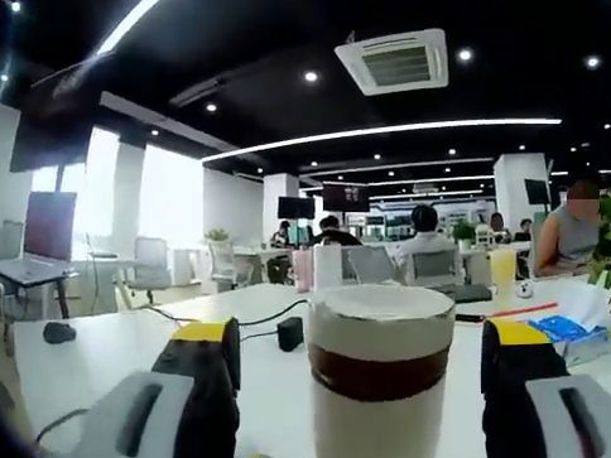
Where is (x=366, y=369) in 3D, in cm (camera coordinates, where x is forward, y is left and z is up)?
(7.8, -1.8, -4.7)

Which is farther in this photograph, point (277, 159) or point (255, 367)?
point (277, 159)

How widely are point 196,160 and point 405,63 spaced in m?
5.052

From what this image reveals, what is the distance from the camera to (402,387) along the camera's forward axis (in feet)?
0.248

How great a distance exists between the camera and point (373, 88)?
2.517 m

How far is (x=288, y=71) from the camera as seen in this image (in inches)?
110.97

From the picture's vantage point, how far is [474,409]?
0.243m

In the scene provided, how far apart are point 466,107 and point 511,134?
58.22 inches

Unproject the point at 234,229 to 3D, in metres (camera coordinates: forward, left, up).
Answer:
(6.250, 1.717, -0.022)

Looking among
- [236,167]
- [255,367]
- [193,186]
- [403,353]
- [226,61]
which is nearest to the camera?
[403,353]

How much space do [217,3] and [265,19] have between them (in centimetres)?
52.3

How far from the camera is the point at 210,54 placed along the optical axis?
2.471 meters

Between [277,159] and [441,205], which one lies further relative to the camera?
[277,159]

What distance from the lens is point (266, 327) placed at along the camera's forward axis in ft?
2.225

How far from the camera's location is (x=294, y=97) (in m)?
3.427

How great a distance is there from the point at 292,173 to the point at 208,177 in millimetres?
2070

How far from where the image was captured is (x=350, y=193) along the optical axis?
10.817 ft

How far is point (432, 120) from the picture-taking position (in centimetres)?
360.1

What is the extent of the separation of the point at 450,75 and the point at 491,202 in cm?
321.3

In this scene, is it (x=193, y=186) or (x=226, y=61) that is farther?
(x=193, y=186)

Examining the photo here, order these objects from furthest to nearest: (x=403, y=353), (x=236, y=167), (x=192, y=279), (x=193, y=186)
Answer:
(x=236, y=167) → (x=193, y=186) → (x=192, y=279) → (x=403, y=353)

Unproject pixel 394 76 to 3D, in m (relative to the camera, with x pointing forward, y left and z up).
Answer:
(2.235, -0.839, 1.525)

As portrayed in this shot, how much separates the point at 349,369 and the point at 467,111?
4293 millimetres
